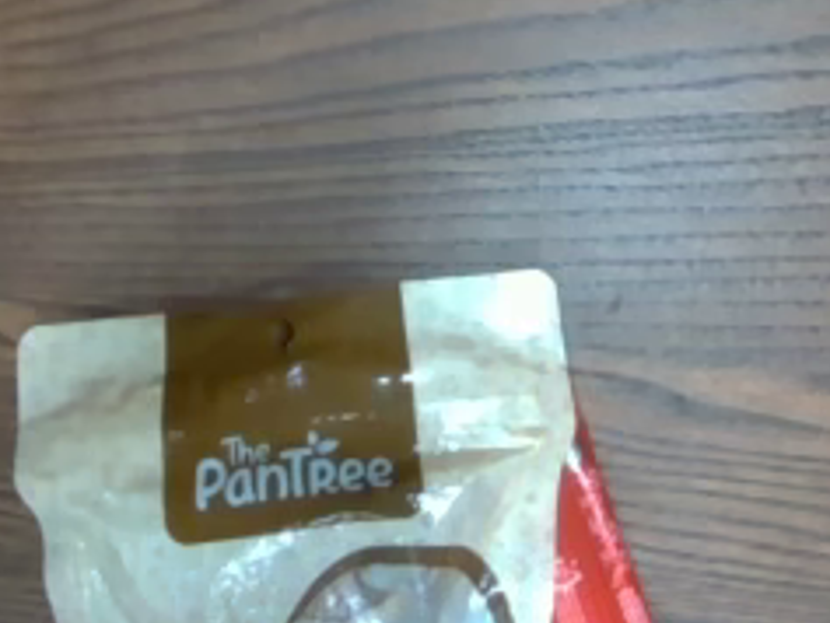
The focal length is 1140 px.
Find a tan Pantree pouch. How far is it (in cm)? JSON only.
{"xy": [288, 463], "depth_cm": 30.6}
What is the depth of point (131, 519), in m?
0.306
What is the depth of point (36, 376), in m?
0.327
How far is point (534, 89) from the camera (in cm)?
34.1
